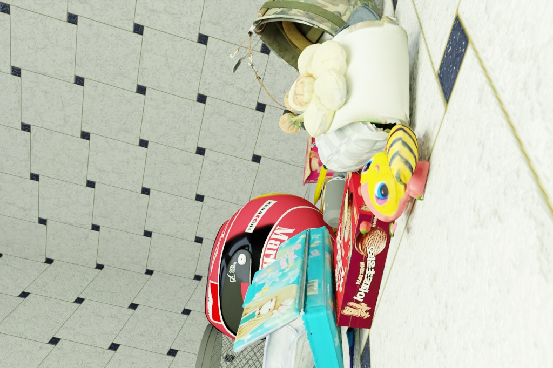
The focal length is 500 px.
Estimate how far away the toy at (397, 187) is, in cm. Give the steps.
Opposite edges: (417, 139), (366, 206)
True span: about 6.9 cm
Span in the image = sqrt((417 - 366)^2 + (206 - 139)^2) = 84 px
Distance = focal length * true span / span in the image = 500 * 6.9 / 84 = 41.1 cm
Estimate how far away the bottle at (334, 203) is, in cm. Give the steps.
Opposite edges: (340, 176), (331, 227)
True span: about 8.7 cm
Span in the image = sqrt((340 - 331)^2 + (227 - 176)^2) = 52 px
Distance = focal length * true span / span in the image = 500 * 8.7 / 52 = 83.7 cm
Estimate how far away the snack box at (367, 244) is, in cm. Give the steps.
Opposite edges: (360, 174), (337, 323)
True span: about 17.3 cm
Span in the image = sqrt((360 - 337)^2 + (323 - 174)^2) = 151 px
Distance = focal length * true span / span in the image = 500 * 17.3 / 151 = 57.3 cm
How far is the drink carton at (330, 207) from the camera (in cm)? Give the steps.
Opposite edges: (341, 178), (333, 231)
True span: about 10.4 cm
Span in the image = sqrt((341 - 333)^2 + (231 - 178)^2) = 54 px
Distance = focal length * true span / span in the image = 500 * 10.4 / 54 = 96.3 cm
